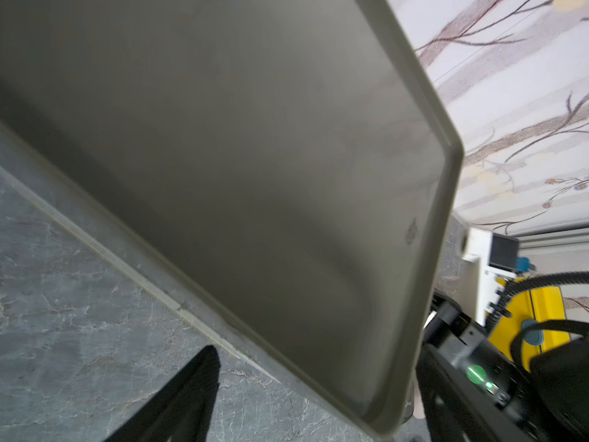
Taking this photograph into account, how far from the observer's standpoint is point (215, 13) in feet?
0.261

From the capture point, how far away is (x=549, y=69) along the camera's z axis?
34.8cm

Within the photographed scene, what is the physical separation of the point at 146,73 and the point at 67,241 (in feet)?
0.713

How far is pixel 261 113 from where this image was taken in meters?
0.084

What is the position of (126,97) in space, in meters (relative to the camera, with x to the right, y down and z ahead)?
(-0.041, -0.029, 0.064)

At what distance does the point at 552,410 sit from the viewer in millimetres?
161

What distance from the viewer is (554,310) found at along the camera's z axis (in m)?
0.493

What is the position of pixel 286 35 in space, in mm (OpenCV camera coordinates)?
(-3, -67, 94)

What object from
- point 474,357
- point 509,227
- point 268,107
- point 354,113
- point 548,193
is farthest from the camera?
point 509,227

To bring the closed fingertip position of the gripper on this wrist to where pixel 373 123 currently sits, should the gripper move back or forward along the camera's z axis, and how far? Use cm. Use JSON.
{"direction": "forward", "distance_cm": 1.8}

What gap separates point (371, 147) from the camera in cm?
11.1

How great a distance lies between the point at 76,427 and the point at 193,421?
0.642 feet

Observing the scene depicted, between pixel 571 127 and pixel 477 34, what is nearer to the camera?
pixel 477 34

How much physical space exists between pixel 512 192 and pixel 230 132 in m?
0.768

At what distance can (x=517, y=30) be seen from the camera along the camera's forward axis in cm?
32.2

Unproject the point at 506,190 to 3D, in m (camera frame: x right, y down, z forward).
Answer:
(0.540, -0.074, 0.580)

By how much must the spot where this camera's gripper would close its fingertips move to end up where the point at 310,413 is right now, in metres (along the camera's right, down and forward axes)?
(0.013, 0.173, 0.211)

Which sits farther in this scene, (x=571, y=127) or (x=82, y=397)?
(x=571, y=127)

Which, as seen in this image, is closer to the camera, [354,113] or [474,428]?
[474,428]

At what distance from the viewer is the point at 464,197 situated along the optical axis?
63.9 centimetres

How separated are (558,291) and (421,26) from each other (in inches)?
24.94

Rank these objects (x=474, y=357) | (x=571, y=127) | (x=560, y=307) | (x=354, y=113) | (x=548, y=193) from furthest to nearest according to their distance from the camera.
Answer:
(x=548, y=193), (x=560, y=307), (x=571, y=127), (x=474, y=357), (x=354, y=113)

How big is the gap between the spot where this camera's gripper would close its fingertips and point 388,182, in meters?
0.078

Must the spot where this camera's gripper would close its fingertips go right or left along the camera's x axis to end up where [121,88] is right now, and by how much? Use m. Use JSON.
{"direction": "left", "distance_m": 0.051}

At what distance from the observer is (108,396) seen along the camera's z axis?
0.214m

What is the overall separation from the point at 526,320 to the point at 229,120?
0.700 meters

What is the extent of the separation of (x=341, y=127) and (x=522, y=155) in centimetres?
61.6
